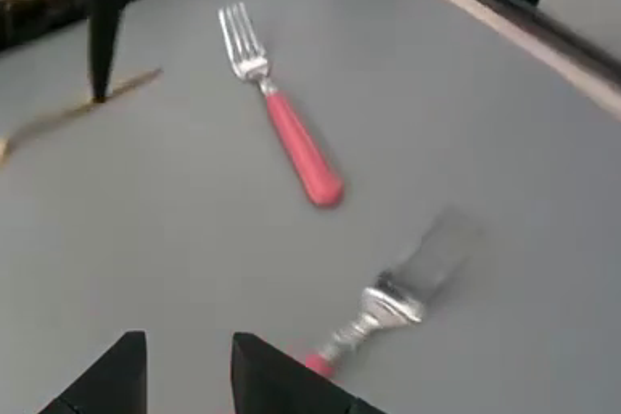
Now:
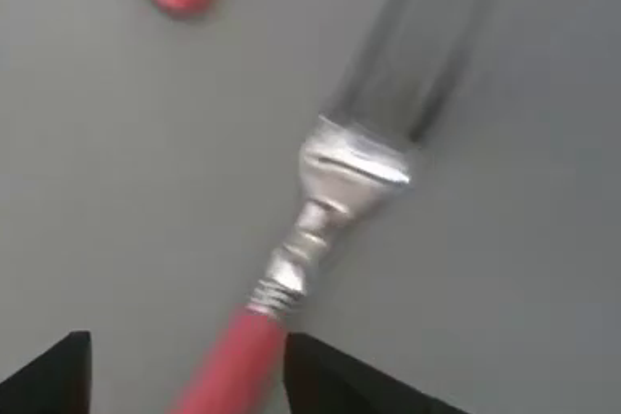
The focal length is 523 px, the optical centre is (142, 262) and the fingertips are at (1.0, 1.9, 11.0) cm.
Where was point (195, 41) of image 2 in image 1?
[323, 222]
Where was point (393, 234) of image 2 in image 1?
[403, 344]
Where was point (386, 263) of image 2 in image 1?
[395, 358]
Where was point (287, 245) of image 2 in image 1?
[341, 331]
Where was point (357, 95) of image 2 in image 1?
[404, 271]
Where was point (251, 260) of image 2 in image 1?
[319, 336]
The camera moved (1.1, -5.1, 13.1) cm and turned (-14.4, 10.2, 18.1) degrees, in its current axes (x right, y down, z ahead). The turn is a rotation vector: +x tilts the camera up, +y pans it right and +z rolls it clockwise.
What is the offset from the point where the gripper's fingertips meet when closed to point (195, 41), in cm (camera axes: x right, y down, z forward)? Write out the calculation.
Match in image 1: (323, 222)
Lens distortion: small
Without the rotation = (323, 222) rotated by (14.4, -10.2, -18.1) degrees = (190, 49)
Parallax in y = 49 - 41 = 8 px, too small to triangulate
Depth: about 16.4 cm
Right of the camera = (x - centre x) * depth / focal length = (195 - 142) * 16.4 / 523 = 1.7 cm
Down from the camera = (y - centre y) * depth / focal length = (41 - 262) * 16.4 / 523 = -6.9 cm
Offset = (right, down, depth) - fingertips = (1.7, -6.9, 16.4) - (1.0, 1.9, 11.0) = (0.7, -8.8, 5.4) cm
Between the fingers? no
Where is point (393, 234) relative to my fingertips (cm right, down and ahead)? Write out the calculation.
Match in image 1: (403, 344)
Lens distortion: small
Without the rotation = (403, 344) rotated by (14.4, -10.2, -18.1) degrees = (290, 146)
Parallax in x = 290 - 393 = -103 px
Pixels from centre = 290 - 142 = 148 px
Depth = (focal length * move right - pixels from centre * move ahead) / parallax = (523 * 1.1 - 148 * 13.1) / (-103) = (575.3 - 1938.8) / (-103) = -1363.5 / (-103) = 13.2 cm
Right of the camera = (x - centre x) * depth / focal length = (393 - 142) * 13.2 / 523 = 6.3 cm
Down from the camera = (y - centre y) * depth / focal length = (234 - 262) * 13.2 / 523 = -0.7 cm
Offset = (right, down, depth) - fingertips = (6.3, -0.7, 13.2) - (1.0, 1.9, 11.0) = (5.3, -2.6, 2.2) cm
Between the fingers? no
